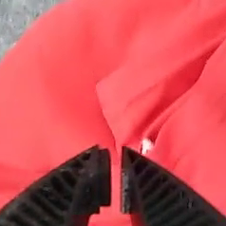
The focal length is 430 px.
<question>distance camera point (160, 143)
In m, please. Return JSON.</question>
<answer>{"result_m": 0.200}</answer>
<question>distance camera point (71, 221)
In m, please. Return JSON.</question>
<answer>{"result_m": 0.101}</answer>
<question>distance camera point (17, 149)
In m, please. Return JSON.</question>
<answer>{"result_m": 0.215}</answer>
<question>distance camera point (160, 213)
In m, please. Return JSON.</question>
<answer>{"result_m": 0.102}</answer>
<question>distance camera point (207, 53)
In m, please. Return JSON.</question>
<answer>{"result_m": 0.200}</answer>
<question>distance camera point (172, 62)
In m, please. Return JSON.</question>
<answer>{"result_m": 0.201}</answer>
